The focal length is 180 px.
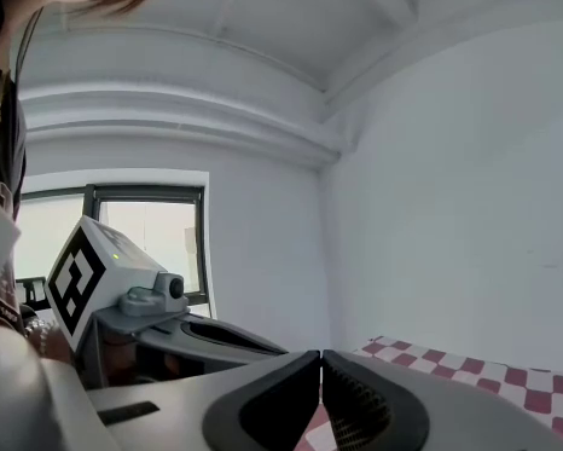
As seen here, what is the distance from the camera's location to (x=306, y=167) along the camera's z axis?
1812mm

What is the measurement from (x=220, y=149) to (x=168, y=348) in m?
1.53

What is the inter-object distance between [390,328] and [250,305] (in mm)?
1067

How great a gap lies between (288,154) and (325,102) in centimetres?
103.7

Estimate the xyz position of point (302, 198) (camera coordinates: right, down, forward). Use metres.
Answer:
(0.194, -0.253, 1.726)

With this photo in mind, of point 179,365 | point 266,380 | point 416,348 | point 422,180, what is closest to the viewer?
point 266,380

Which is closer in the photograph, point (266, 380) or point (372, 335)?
point (266, 380)

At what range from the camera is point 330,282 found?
5.380ft

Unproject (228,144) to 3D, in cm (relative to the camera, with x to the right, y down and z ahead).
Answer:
(-40.0, -60.5, 136.3)

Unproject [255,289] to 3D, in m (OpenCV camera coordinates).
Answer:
(-0.206, 0.474, 1.330)

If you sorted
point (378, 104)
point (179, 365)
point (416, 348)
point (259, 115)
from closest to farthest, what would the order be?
point (179, 365), point (416, 348), point (259, 115), point (378, 104)

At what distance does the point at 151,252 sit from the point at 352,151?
5.979ft

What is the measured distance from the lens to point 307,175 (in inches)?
71.20

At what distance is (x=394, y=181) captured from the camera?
44.54 inches

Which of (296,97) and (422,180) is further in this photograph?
(296,97)

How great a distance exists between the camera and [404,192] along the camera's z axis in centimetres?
106.1

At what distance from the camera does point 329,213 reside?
170.3 cm

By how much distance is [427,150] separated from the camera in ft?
3.04

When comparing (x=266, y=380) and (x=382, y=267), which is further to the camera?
(x=382, y=267)

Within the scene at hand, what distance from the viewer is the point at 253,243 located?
55.12 inches

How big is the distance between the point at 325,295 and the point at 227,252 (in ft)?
3.29

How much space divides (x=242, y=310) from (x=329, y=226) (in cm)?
105.8

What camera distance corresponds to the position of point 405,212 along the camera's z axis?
1.04m
